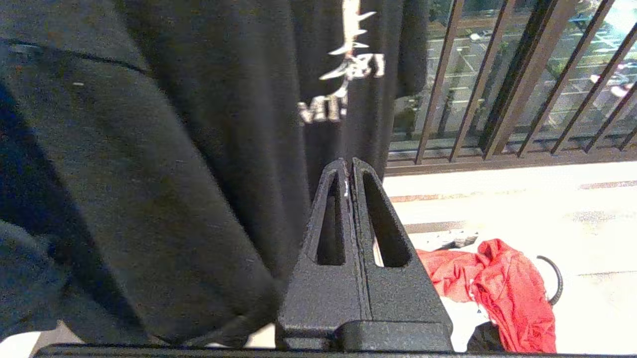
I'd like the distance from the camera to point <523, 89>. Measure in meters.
0.984

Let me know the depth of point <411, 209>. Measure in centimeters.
124.7

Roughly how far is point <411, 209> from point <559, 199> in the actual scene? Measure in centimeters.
57.8

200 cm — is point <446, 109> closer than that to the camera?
yes

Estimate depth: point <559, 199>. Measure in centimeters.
125.7

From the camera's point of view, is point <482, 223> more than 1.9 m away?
no

